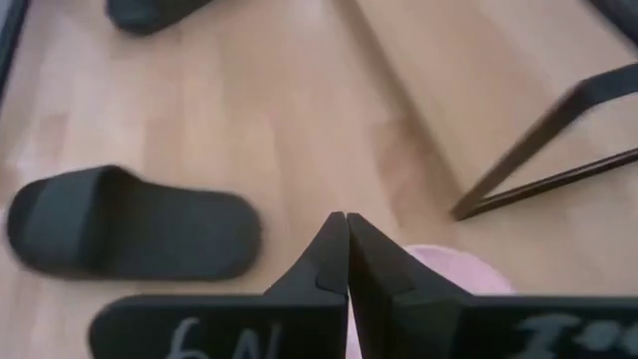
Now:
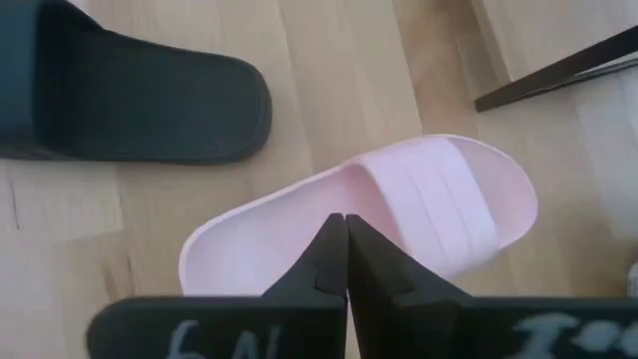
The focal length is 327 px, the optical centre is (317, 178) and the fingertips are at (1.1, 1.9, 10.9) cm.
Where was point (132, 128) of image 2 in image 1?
[151, 253]
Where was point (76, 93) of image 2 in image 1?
[117, 228]
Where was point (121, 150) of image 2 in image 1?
[143, 270]
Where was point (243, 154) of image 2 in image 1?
[237, 271]
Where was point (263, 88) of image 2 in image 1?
[254, 215]
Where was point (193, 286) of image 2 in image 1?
out of view
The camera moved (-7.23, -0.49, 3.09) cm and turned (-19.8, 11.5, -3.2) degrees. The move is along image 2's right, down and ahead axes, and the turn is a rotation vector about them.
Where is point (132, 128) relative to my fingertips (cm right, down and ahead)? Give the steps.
Same point in image 1: (151, 253)
Lens distortion: small
With the camera's turn undone = (151, 253) rotated by (19.8, -11.5, 3.2) degrees = (60, 128)
Parallax in x = 60 − 132 = -72 px
Pixels from centre = 60 − 317 = -257 px
Depth = (focal length × move right − pixels from centre × move ahead) / parallax = (327 × (-7.23) − (-257) × 3.09) / (-72) = (-2364.21 − (-794.13)) / (-72) = -1570.08 / (-72) = 21.8 cm
Right of the camera ≈ -12.5 cm
Down from the camera ≈ -3.4 cm
Offset = (right, down, depth) − fingertips = (-12.5, -3.4, 21.8) − (1.1, 1.9, 10.9) = (-13.6, -5.3, 10.9) cm
Between the fingers? no
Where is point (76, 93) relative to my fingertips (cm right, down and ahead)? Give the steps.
Same point in image 1: (117, 228)
Lens distortion: small
With the camera's turn undone = (117, 228) rotated by (19.8, -11.5, 3.2) degrees = (9, 97)
Parallax in x = 9 − 76 = -67 px
Pixels from centre = 9 − 317 = -308 px
Depth = (focal length × move right − pixels from centre × move ahead) / parallax = (327 × (-7.23) − (-308) × 3.09) / (-67) = (-2364.21 − (-951.72)) / (-67) = -1412.49 / (-67) = 21.1 cm
Right of the camera ≈ -15.8 cm
Down from the camera ≈ -5.5 cm
Offset = (right, down, depth) − fingertips = (-15.8, -5.5, 21.1) − (1.1, 1.9, 10.9) = (-16.9, -7.4, 10.2) cm
Between the fingers? no
